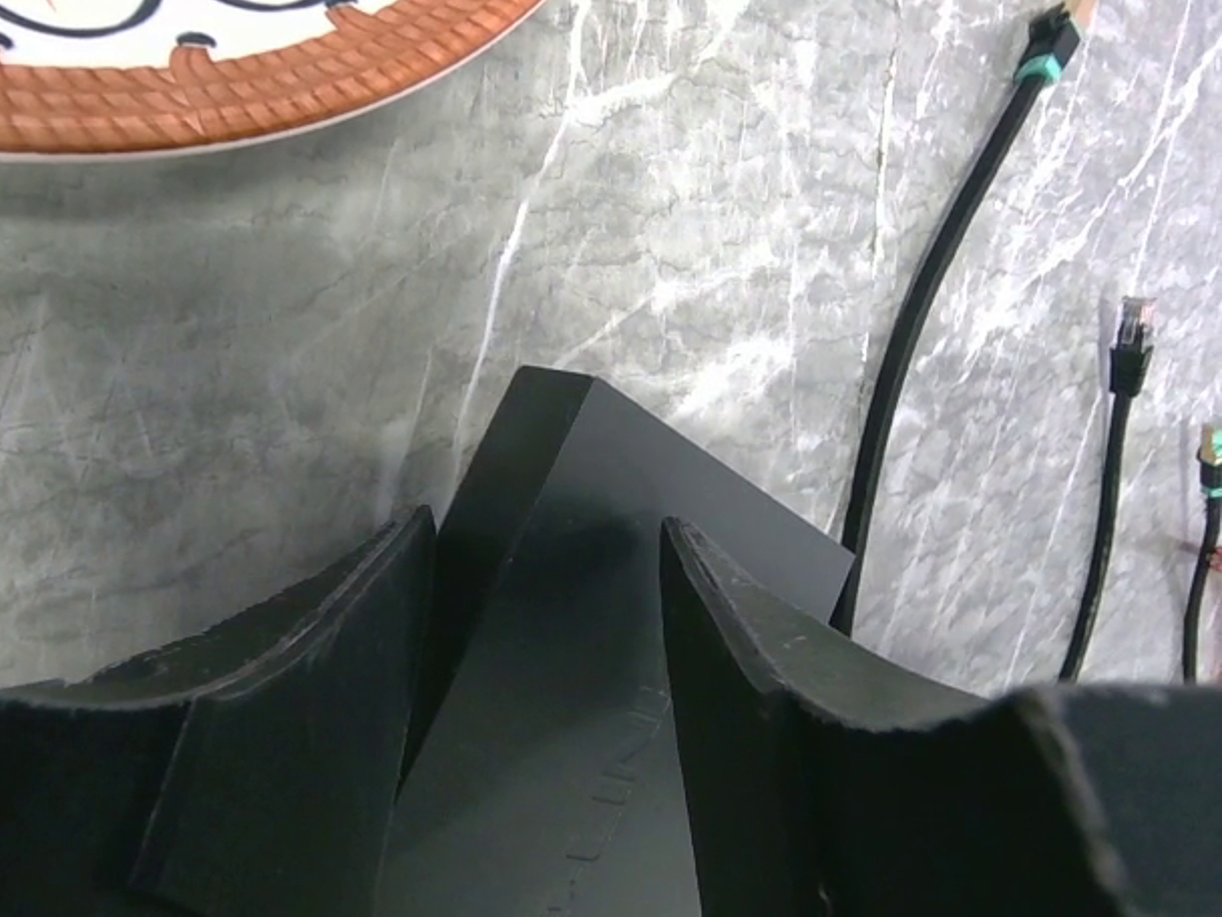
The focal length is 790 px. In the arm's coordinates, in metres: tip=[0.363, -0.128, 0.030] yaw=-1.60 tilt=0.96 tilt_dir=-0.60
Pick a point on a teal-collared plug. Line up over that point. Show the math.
Teal-collared plug: at (1058, 31)
Spot straight below the gripper: (544, 533)
Error right in the picture ≈ 0.211 m
Error up in the picture ≈ 0.142 m
Picture right, in the arm's axes = (cos(yaw), sin(yaw)) = (cos(-1.60), sin(-1.60)) = (-0.029, -1.000)
Picture up, in the arm's axes = (-sin(yaw), cos(yaw)) = (1.000, -0.029)
Move = error right × picture right + error up × picture up = 0.211 × (-0.029, -1.000) + 0.142 × (1.000, -0.029) = (0.136, -0.215) m
Target = tip + move = (0.363, -0.128) + (0.136, -0.215) = (0.499, -0.343) m
Length of the move = √(0.136² + (-0.215)²) = 0.254 m
Lined up already (within 0.02 m)? 0.254 ≥ 0.02, so no
